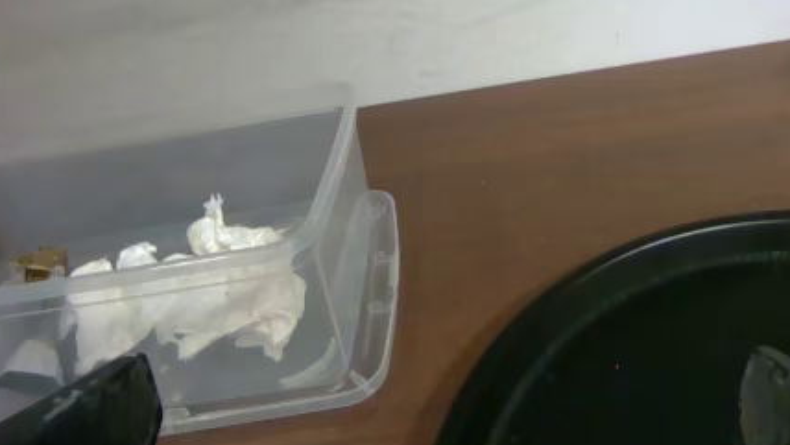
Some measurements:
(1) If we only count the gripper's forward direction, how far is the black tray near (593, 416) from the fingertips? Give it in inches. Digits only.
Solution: 4.9
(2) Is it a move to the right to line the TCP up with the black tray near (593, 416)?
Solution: yes
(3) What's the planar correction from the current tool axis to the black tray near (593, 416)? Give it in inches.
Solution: 2.5 right, then 5.8 down
